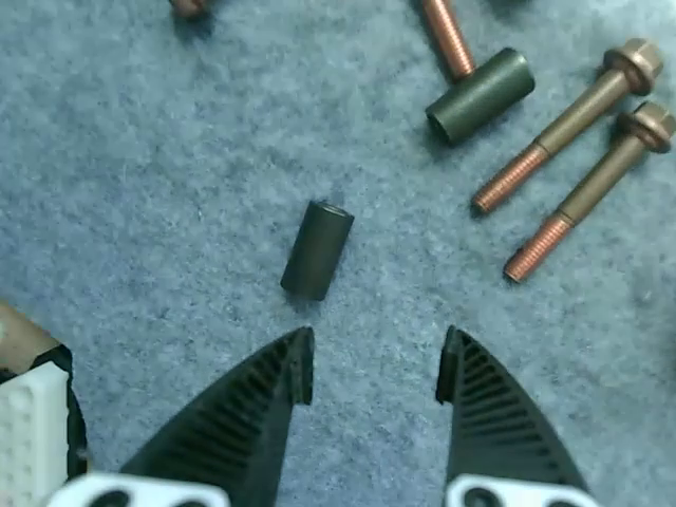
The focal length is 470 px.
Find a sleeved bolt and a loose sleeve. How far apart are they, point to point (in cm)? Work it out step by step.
Sleeved bolt: at (481, 95), depth ≈ 16.0 cm
Loose sleeve: at (318, 250), depth ≈ 17.1 cm
Offset in the image plane ≈ 7.6 cm
Depth offset = 17.1 - 16.0 = 1.1 cm
Total distance = √(offset in the image plane² + depth offset²) = √(7.6² + 1.1²) = 7.7 cm
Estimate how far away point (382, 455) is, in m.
0.193
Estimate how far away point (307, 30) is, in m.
0.174
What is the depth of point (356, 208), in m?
0.182
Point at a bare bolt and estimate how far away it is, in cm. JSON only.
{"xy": [557, 136], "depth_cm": 16.5}
